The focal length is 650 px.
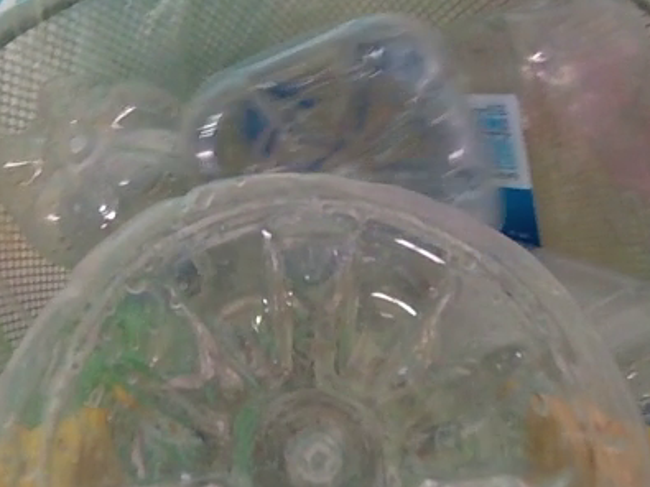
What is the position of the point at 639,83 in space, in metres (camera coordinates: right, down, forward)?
(0.103, -0.053, 0.209)

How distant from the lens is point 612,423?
0.07m

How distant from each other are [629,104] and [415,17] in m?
0.08

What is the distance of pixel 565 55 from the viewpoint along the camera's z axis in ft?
0.73

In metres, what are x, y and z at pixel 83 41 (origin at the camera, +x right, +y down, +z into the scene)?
(-0.082, -0.068, 0.213)

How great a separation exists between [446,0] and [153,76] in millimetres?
112

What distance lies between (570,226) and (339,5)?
0.12 metres

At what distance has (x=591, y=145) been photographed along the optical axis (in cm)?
22.9

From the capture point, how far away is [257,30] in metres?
0.24

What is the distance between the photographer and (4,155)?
205 mm

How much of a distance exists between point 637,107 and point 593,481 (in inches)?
7.15

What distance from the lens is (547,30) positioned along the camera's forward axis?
8.74 inches

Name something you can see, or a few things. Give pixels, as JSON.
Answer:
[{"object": "clear bottle", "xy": [315, 454]}]

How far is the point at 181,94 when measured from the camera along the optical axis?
0.25m

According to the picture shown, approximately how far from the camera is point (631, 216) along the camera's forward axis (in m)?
0.23
